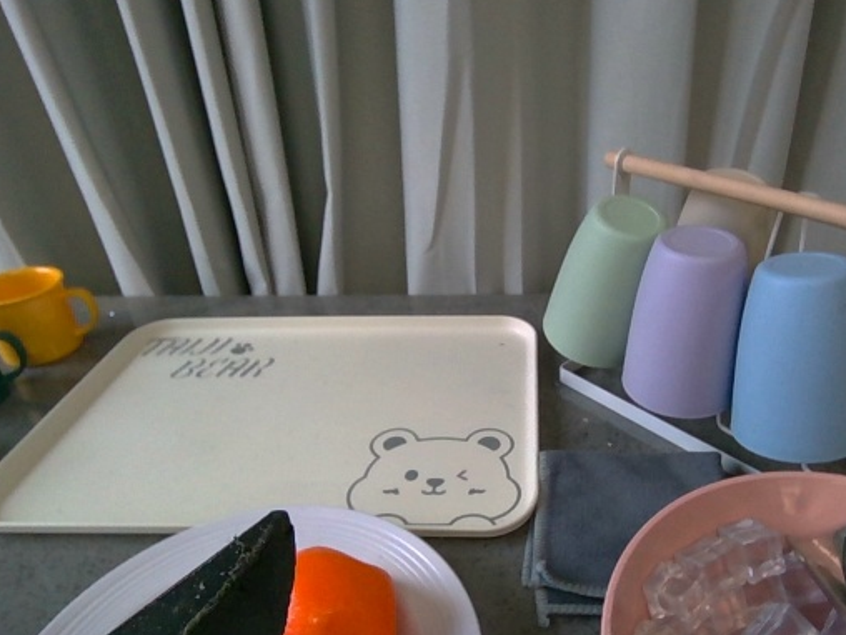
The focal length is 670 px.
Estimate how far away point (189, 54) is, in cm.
57.5
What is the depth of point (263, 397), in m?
0.55
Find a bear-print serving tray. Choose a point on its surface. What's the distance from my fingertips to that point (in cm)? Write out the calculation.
Where the fingertips would meet: at (567, 533), depth ≈ 10.0 cm
Bear-print serving tray: at (398, 419), depth ≈ 51.5 cm
Forward = object depth - fingertip depth = 51.5 - 10.0 = 41.5 cm
Right of the fingertips ≈ -9.8 cm
Down from the fingertips ≈ 0.4 cm
Distance = √(forward² + right² + down²) = √(41.5² + (-9.8)² + 0.4²) = 42.6 cm
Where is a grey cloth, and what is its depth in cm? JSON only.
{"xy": [598, 494], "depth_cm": 42.8}
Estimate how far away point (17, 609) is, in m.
0.37
